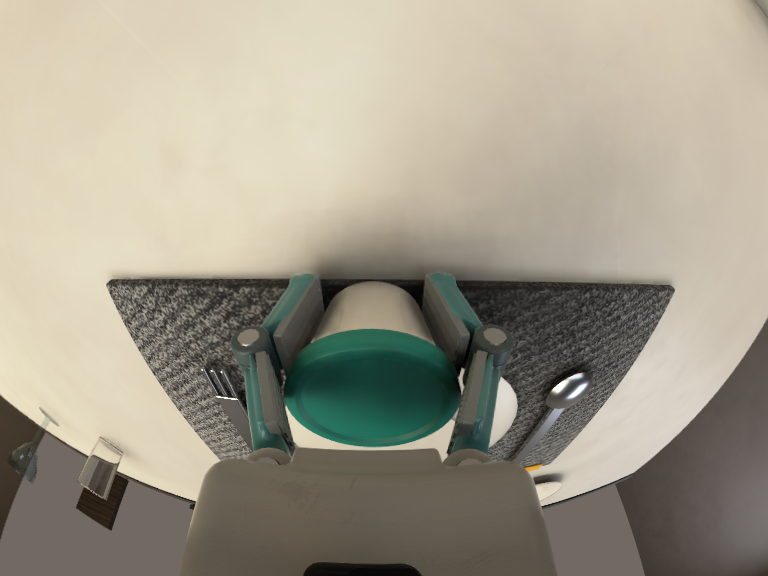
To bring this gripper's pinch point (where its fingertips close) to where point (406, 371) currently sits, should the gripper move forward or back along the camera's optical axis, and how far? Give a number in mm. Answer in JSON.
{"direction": "back", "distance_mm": 36}

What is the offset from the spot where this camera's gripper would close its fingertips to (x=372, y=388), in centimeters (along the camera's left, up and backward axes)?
(-0.1, -2.8, 3.1)

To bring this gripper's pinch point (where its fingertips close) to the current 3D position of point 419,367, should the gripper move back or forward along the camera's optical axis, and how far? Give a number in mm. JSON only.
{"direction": "back", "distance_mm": 39}

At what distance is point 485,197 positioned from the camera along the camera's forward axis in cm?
13.0

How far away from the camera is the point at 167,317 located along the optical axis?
157 mm

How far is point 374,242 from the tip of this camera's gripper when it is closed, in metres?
0.031

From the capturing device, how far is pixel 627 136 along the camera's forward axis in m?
0.106

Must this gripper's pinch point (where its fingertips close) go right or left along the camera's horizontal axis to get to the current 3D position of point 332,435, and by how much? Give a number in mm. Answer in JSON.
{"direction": "left", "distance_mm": 18}

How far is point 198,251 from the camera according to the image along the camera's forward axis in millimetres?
141

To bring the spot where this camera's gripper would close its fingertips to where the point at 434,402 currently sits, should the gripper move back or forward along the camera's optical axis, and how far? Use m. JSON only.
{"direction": "back", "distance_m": 0.025}

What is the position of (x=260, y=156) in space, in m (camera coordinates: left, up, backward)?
(0.055, 0.059, -0.117)

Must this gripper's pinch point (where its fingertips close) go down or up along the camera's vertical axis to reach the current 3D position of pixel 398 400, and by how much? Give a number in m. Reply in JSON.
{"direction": "down", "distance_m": 0.035}

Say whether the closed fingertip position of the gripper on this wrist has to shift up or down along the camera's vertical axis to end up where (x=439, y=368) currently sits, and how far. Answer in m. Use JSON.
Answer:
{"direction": "down", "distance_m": 0.019}

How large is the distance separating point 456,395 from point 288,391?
63 mm

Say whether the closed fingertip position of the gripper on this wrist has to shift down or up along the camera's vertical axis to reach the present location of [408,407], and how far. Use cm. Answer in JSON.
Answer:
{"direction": "down", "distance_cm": 3.9}

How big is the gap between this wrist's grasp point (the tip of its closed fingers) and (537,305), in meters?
0.095

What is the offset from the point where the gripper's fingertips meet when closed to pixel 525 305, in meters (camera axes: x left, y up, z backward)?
(-0.085, -0.002, -0.019)

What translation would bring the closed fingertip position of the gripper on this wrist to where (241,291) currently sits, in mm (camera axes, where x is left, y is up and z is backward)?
(71, 6, -11)

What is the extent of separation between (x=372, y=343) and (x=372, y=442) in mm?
65

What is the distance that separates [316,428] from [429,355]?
0.210 feet
